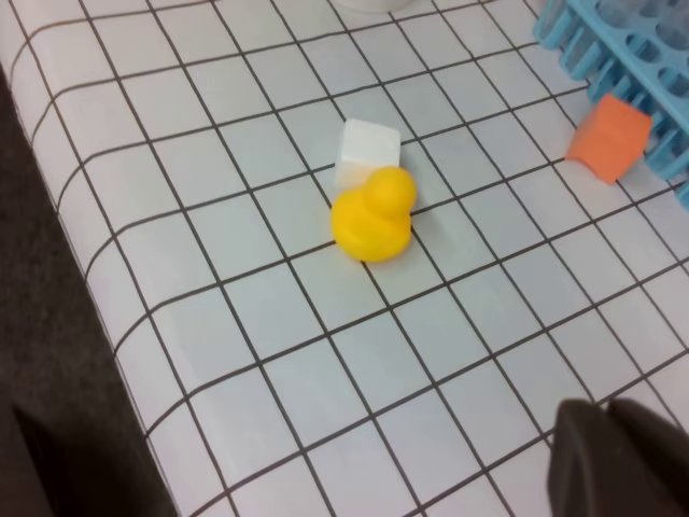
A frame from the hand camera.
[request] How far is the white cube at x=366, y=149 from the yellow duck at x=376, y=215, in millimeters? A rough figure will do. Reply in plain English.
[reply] My estimate is 43 millimeters.
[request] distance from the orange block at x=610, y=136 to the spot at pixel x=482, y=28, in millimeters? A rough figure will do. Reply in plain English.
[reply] About 128 millimeters.
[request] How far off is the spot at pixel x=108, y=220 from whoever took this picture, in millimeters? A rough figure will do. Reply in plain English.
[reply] About 341 millimeters from the camera.
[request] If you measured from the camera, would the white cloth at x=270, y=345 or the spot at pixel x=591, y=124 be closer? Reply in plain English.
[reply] The white cloth at x=270, y=345 is the nearer one.
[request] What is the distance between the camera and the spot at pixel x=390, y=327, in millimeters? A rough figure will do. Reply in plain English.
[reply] 345 millimeters from the camera.
